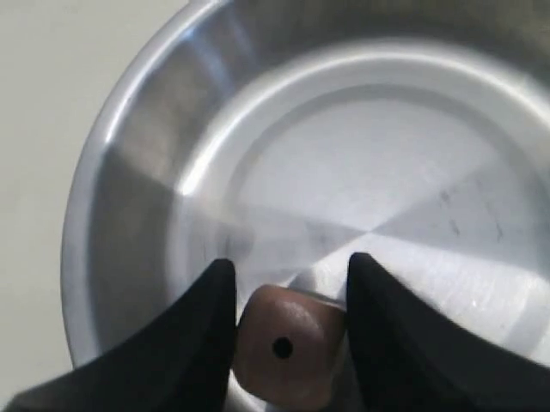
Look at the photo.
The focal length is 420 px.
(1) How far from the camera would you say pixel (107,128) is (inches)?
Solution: 5.7 in
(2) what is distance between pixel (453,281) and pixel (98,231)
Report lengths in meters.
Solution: 0.119 m
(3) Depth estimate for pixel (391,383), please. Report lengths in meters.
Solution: 0.079 m
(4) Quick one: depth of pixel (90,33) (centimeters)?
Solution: 22.6 cm
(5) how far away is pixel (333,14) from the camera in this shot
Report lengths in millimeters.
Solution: 165 mm
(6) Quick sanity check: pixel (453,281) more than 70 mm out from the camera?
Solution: yep
